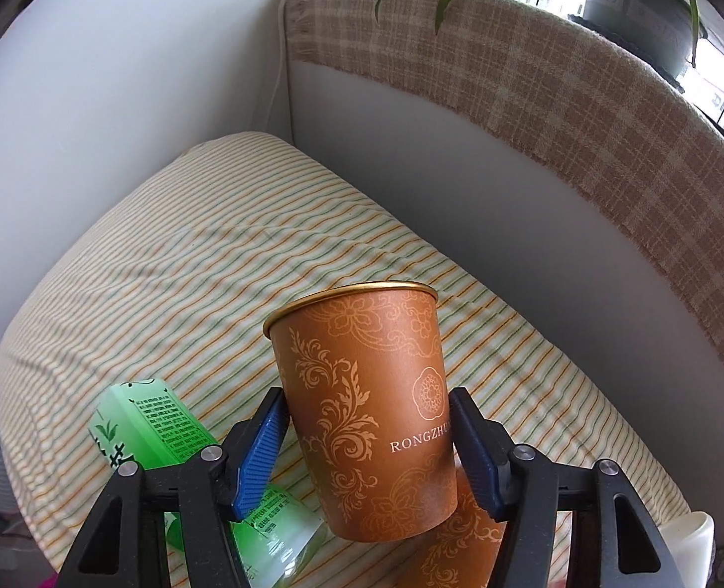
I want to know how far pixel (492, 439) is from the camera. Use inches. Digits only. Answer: 3.0
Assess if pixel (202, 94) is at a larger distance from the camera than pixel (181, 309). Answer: yep
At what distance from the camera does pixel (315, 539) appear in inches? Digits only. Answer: 3.8
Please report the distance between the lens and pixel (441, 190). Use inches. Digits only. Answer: 12.0
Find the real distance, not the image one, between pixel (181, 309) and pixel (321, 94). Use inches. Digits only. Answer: 12.6
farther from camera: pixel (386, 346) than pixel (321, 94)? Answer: nope
